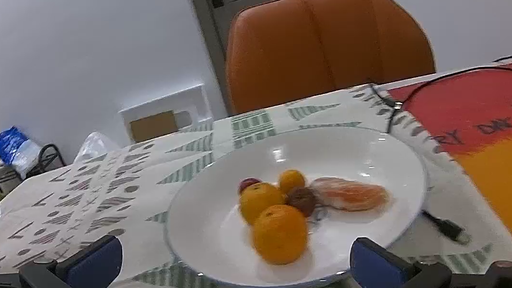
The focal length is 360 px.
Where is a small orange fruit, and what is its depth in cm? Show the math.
Location: (281, 236)
Edges: (279, 205), (279, 264)
Size in pixels = 264 - 205 = 59 px
Physical size ≈ 4.1 cm
Depth = focal length · physical size / size in pixels = 360 · 4.1 / 59 = 25.0 cm
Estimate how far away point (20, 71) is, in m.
1.721
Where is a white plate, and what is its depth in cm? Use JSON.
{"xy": [206, 229], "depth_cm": 29.3}
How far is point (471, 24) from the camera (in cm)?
88.3
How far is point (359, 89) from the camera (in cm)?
52.7
